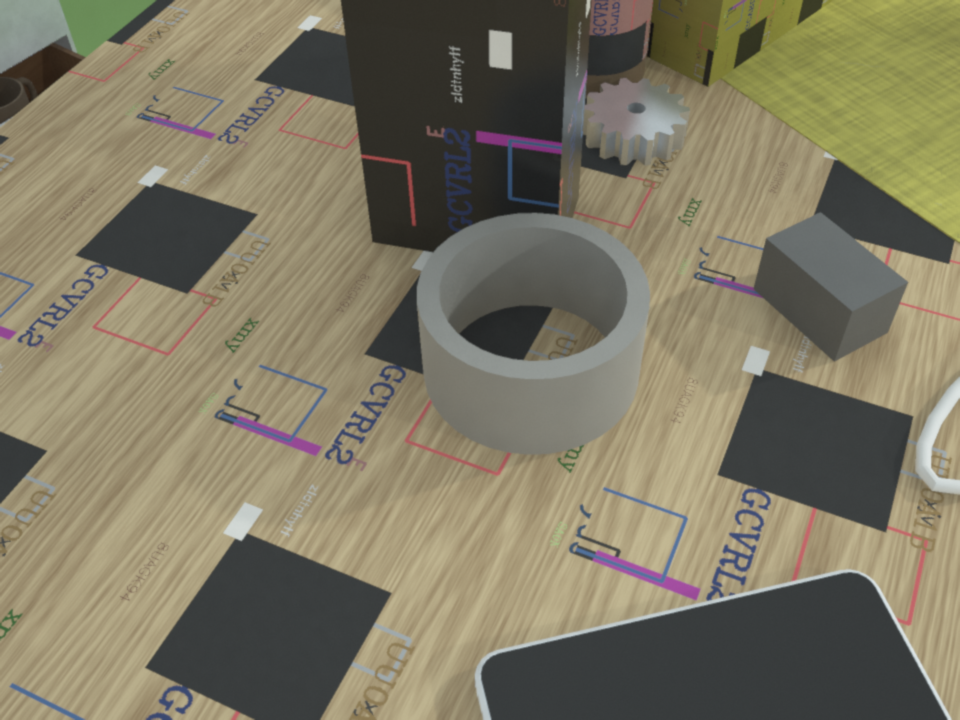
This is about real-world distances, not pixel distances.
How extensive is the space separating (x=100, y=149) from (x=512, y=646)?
1.200 feet

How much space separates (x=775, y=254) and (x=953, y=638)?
17.6cm

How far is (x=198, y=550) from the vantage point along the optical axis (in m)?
0.401

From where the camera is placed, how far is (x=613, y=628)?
36.7 centimetres

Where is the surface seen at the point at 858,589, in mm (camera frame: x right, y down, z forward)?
(136, 82, 375)

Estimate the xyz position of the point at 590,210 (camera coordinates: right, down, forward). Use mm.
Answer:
(56, -75, 526)

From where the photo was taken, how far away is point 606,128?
54.3cm

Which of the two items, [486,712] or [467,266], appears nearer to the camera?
[486,712]

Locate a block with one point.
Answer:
(829, 285)

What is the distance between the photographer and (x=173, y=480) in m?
0.422

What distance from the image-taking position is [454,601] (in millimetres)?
384

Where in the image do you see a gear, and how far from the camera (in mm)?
[635, 121], 547 mm

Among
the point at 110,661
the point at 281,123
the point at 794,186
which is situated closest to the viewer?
the point at 110,661

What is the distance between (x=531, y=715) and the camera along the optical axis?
1.139ft

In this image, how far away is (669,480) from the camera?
1.370 feet

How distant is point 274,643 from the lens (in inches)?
14.75

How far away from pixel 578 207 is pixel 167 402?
222mm

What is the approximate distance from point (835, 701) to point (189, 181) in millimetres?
395

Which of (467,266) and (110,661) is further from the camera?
(467,266)
